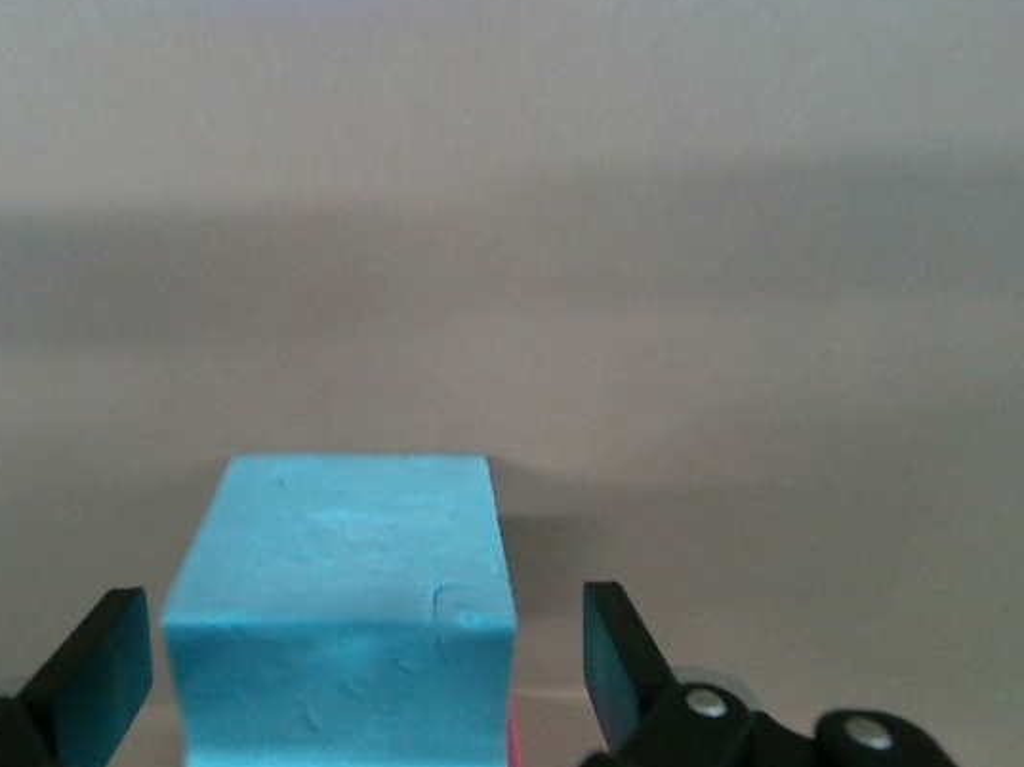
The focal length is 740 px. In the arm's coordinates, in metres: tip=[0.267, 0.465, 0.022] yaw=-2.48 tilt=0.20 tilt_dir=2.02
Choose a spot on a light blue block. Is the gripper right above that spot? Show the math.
Light blue block: at (340, 626)
Going straight down, the gripper lands at: (369, 594)
Error right in the picture ~ -0.001 m
Error up in the picture ~ 0.018 m, after correcting for the viewing angle (in raw pixels, the point is below the landing spot)
Picture right, in the arm's axes = (cos(yaw), sin(yaw)) = (cos(-2.48), sin(-2.48)) = (-0.789, -0.614)
Picture up, in the arm's axes = (-sin(yaw), cos(yaw)) = (0.614, -0.789)
Move = error right * picture right + error up * picture up = -0.001 * (-0.789, -0.614) + 0.018 * (0.614, -0.789) = (0.012, -0.014) m
Target = tip + move = (0.267, 0.465) + (0.012, -0.014) = (0.279, 0.451) m
Distance to move = sqrt(0.012**2 + (-0.014)**2) = 0.018 m
Lined up (within 0.02 m)? 0.018 < 0.02, so yes
